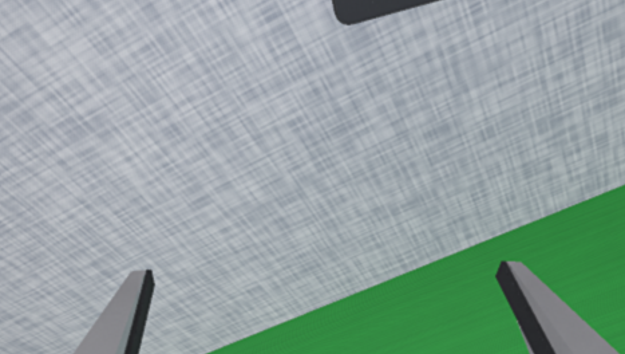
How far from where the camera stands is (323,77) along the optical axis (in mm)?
354

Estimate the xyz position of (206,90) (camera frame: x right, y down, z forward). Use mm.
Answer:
(-80, -65, 349)

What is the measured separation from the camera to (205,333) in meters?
0.528

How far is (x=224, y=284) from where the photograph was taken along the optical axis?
0.484m

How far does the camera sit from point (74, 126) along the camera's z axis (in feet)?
1.161

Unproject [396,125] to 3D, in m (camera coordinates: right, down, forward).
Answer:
(0.068, -0.043, 0.390)

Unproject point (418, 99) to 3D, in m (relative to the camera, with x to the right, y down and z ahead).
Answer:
(0.083, -0.061, 0.377)

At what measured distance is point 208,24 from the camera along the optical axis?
319 millimetres

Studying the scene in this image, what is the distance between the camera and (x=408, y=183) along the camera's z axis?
1.409 feet

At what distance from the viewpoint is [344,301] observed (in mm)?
786

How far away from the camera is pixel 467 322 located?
67.0 cm

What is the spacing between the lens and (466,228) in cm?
47.5
